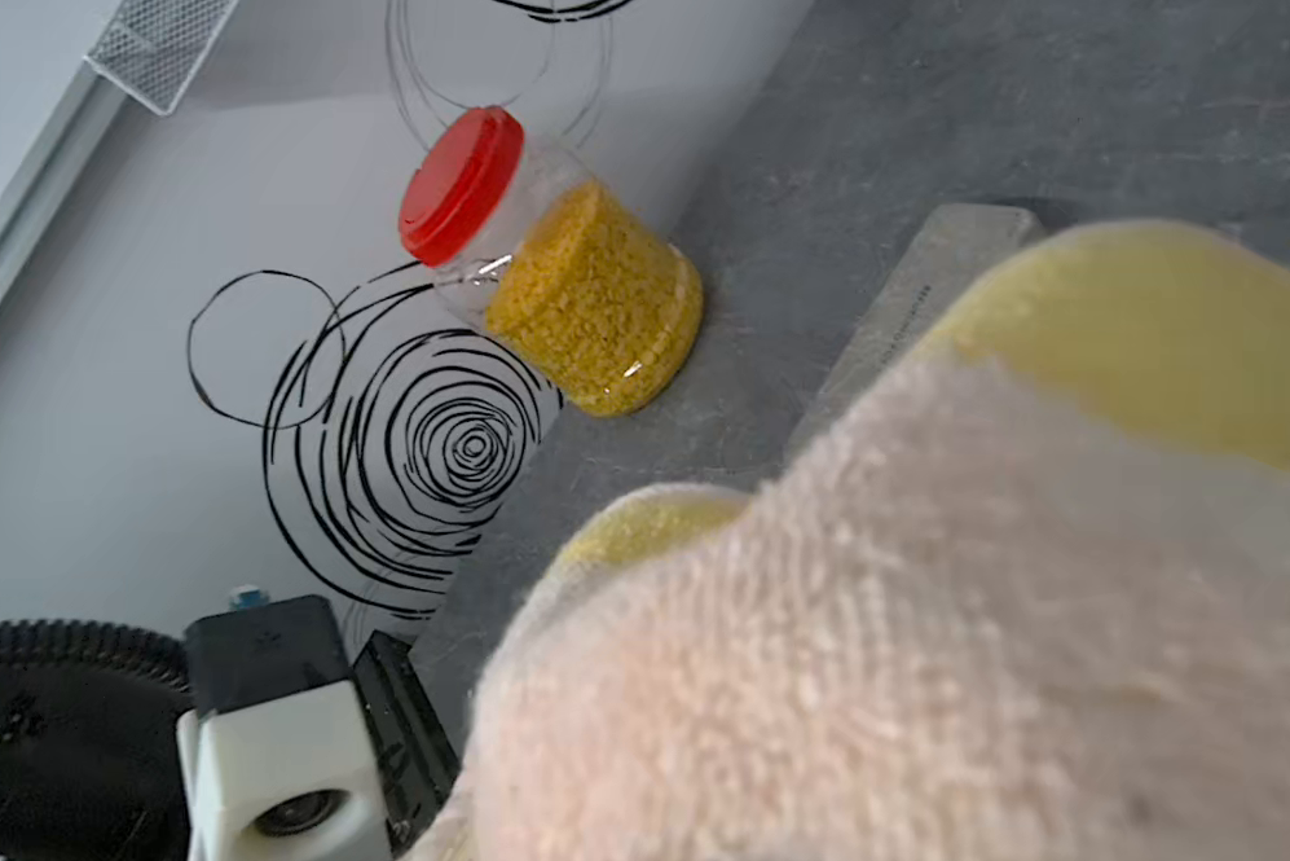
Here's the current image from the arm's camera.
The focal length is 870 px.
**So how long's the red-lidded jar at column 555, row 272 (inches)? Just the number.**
8

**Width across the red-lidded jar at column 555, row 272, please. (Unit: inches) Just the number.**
5

